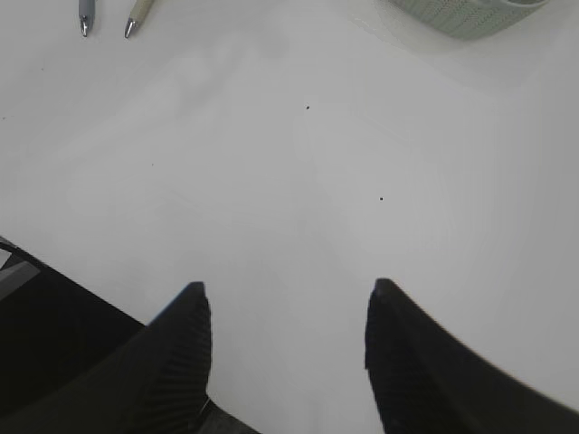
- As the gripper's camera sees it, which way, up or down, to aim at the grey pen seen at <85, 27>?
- up
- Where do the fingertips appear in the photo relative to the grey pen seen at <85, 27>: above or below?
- below
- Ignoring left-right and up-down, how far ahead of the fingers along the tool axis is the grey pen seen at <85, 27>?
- ~323 mm
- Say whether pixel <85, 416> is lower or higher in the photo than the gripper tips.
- lower
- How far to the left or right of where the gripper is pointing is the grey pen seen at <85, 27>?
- 169 mm left
